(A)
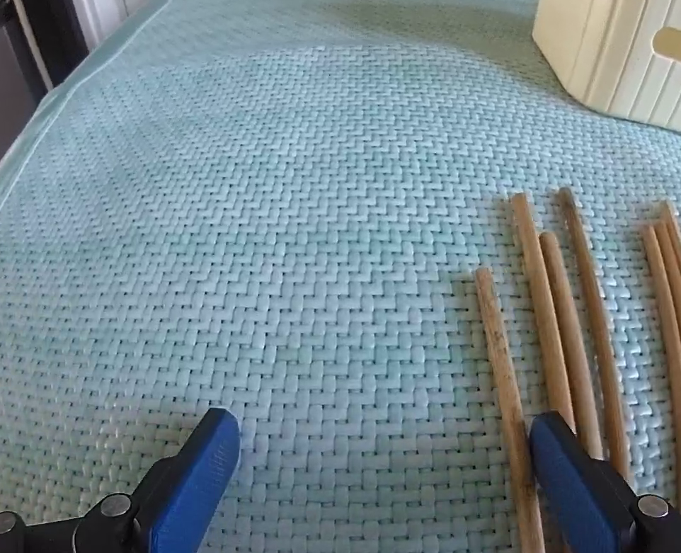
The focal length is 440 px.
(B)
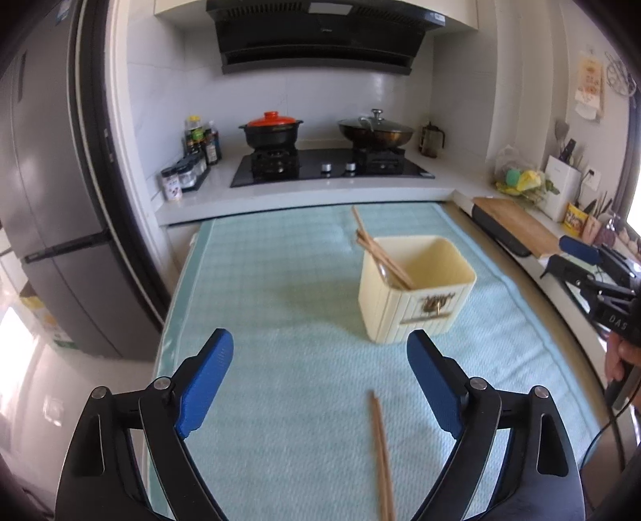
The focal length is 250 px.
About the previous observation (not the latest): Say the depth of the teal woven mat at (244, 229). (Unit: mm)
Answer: 166
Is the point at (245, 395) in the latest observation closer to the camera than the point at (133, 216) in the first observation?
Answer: No
